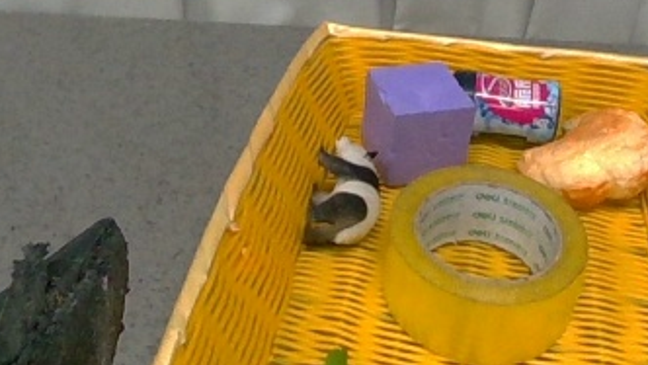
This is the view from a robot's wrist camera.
(1) To grasp the tape, what opening width is needed in inches? Return JSON.
Solution: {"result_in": 4.0}
